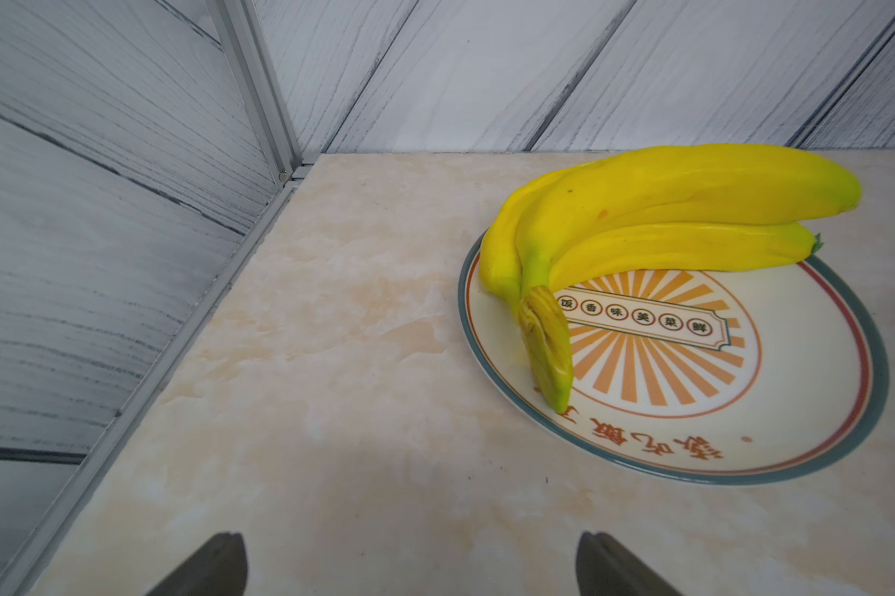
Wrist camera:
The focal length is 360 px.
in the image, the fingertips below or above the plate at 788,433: below
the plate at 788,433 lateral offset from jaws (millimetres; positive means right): 170
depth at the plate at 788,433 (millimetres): 154
